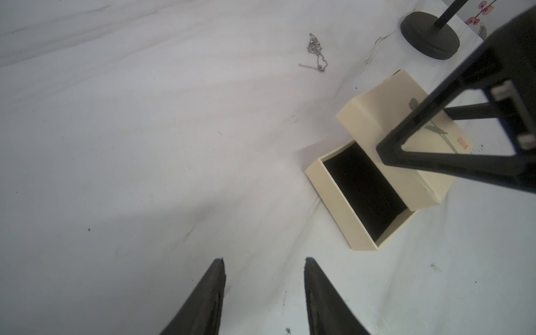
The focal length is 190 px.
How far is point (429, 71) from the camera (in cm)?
32.6
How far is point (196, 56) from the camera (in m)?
0.24
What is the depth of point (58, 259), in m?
0.14
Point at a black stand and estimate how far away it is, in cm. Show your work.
Position in the image: (432, 37)
Endpoints: (402, 21), (452, 29)
Apparent size = sqrt((452 - 402)^2 + (29 - 21)^2) = 51 px
Physical size ≈ 10.2 cm
Distance = focal length * physical size / apparent size = 190 * 10.2 / 51 = 38.0 cm
